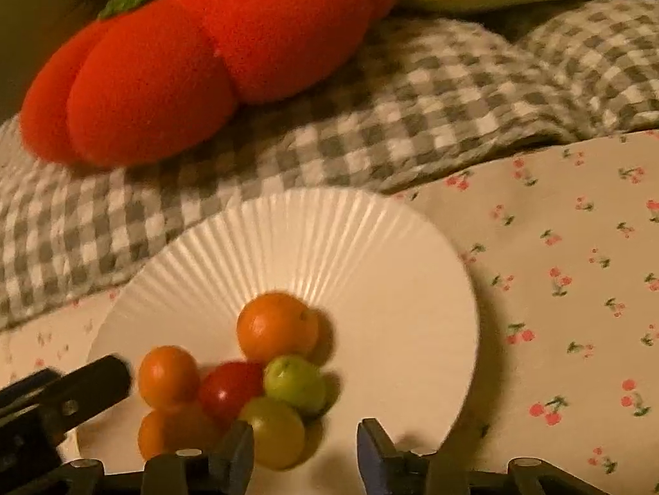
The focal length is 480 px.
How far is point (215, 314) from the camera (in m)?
0.287
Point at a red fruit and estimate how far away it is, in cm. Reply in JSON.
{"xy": [232, 388], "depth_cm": 22.6}
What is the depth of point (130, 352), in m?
0.272
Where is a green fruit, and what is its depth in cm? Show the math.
Location: (296, 385)
Edge pixels: (266, 366), (326, 399)
Size in pixels = sqrt((326 - 266)^2 + (399 - 366)^2) = 68 px
True size ≈ 3.3 cm
Distance from the camera = focal length * true size / size in pixels = 480 * 3.3 / 68 = 23.3 cm
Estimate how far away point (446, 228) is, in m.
0.282
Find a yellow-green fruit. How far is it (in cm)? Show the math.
Location: (275, 430)
Edge pixels: (262, 396), (289, 469)
Size in pixels = sqrt((289 - 262)^2 + (469 - 396)^2) = 78 px
True size ≈ 3.5 cm
Distance from the camera = focal length * true size / size in pixels = 480 * 3.5 / 78 = 21.5 cm
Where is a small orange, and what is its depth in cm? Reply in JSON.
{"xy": [169, 377], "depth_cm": 23.1}
